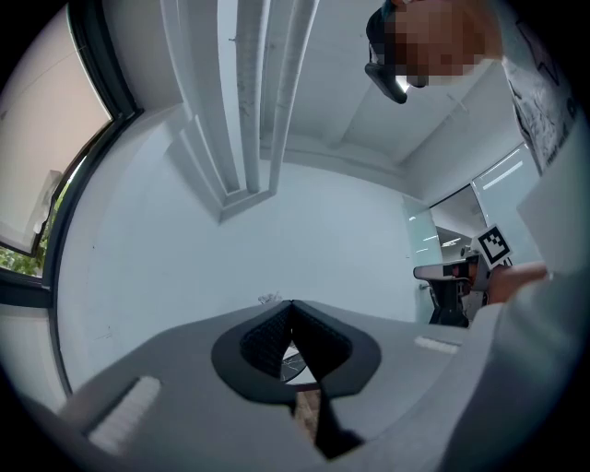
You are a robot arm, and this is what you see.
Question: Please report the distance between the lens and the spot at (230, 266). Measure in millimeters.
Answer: 1189 mm or so.

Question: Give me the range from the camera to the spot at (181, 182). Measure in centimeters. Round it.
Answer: Approximately 62 cm.

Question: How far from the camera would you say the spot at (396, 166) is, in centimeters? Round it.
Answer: That's 250 cm.

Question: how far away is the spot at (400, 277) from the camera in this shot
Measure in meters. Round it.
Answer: It's about 1.49 m away.

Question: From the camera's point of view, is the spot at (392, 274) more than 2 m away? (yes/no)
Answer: no

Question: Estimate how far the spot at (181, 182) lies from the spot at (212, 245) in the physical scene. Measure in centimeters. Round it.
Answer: The distance is about 71 cm.

